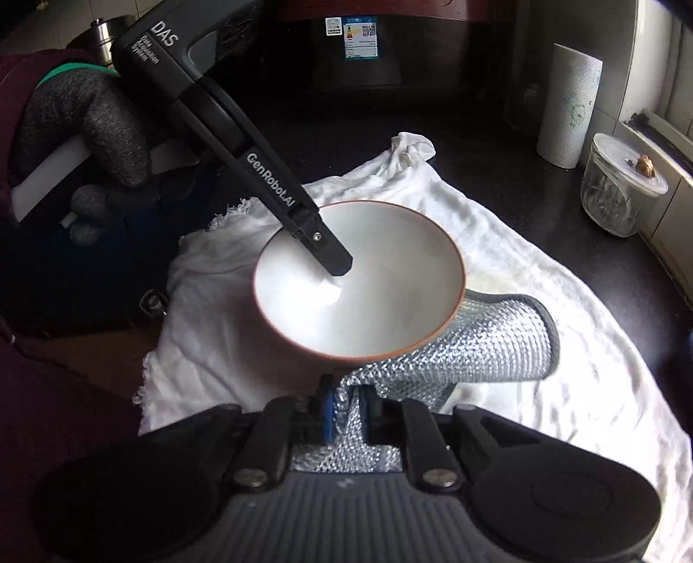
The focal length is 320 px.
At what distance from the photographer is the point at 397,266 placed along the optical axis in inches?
7.06

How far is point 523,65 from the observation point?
364mm

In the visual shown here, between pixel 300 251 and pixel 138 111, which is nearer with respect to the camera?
pixel 138 111

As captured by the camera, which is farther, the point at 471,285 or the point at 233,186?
the point at 233,186

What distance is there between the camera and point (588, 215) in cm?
28.3

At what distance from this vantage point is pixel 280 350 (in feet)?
0.695

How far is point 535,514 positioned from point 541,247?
0.907 feet

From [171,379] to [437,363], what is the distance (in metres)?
0.180

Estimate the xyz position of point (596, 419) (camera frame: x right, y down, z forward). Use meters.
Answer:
(0.166, 0.076, 0.158)

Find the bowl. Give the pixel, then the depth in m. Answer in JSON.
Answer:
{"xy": [381, 299], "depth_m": 0.176}

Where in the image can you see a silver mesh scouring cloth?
(477,347)

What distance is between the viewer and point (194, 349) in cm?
21.7

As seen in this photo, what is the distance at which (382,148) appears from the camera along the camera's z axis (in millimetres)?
370

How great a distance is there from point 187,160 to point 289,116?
386 mm

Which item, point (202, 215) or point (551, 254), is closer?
point (551, 254)

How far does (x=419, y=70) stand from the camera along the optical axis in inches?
14.41

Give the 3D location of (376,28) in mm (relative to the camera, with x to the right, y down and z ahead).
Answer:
(39, -360, 303)

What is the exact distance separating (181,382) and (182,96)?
0.179m

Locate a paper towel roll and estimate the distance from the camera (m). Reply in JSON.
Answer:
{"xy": [568, 104], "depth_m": 0.283}

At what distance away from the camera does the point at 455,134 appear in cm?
40.0
